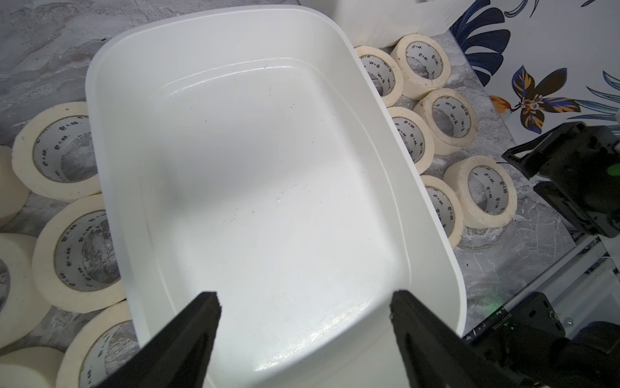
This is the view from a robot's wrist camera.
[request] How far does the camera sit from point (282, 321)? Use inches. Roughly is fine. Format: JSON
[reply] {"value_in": 11}
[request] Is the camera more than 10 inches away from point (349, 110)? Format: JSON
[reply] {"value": true}
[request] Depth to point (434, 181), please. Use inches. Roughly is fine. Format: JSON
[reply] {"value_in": 14}
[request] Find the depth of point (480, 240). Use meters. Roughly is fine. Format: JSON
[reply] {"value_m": 0.38}
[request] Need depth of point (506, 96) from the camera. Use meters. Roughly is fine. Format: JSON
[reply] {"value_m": 0.50}
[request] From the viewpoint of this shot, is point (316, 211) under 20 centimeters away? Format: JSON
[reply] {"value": false}
